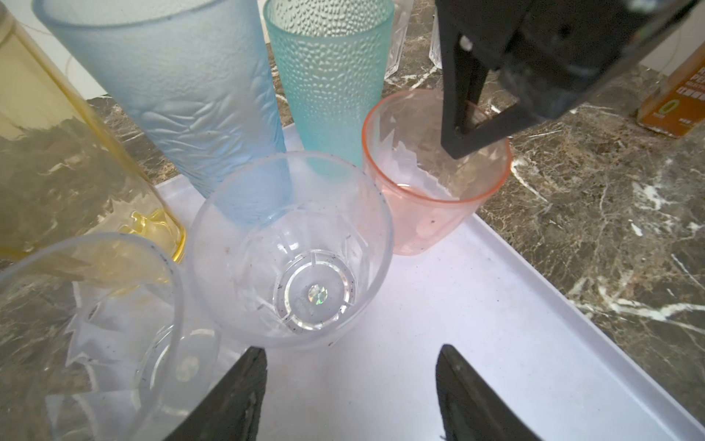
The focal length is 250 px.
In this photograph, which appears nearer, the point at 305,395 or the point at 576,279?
the point at 305,395

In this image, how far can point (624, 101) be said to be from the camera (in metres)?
0.287

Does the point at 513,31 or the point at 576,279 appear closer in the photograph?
the point at 513,31

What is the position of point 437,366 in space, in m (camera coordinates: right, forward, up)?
(0.033, 0.094, -0.052)

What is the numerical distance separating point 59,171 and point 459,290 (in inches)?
8.82

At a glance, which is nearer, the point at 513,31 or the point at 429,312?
the point at 513,31

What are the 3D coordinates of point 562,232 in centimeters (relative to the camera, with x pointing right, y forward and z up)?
(17.6, 20.4, -0.9)

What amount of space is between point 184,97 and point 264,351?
10.4cm

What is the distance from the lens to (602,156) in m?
0.245

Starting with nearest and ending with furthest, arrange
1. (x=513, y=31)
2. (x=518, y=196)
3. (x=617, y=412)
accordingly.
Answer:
(x=513, y=31) < (x=617, y=412) < (x=518, y=196)

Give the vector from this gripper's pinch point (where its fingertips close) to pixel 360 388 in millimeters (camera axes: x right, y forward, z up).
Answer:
(7, 55, -44)

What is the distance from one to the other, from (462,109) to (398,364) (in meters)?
0.144

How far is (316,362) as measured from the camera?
6.16 inches

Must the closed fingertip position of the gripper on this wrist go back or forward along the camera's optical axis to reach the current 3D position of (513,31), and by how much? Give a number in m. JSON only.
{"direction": "back", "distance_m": 0.028}

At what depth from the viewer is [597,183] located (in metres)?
0.229

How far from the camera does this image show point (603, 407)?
0.143 metres

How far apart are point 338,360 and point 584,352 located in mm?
157

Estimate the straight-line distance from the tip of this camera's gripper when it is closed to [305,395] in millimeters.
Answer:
75

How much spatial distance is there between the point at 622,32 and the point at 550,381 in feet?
0.576

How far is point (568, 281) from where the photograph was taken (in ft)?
0.603

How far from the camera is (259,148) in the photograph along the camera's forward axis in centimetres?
14.8

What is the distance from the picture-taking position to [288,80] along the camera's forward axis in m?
0.160

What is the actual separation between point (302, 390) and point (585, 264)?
0.224 m

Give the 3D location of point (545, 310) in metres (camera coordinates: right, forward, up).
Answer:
(0.135, 0.170, -0.058)

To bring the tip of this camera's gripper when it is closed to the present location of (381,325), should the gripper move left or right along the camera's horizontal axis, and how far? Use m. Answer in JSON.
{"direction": "right", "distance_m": 0.022}

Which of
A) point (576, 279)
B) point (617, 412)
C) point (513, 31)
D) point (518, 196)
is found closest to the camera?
point (513, 31)

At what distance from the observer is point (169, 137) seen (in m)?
0.123
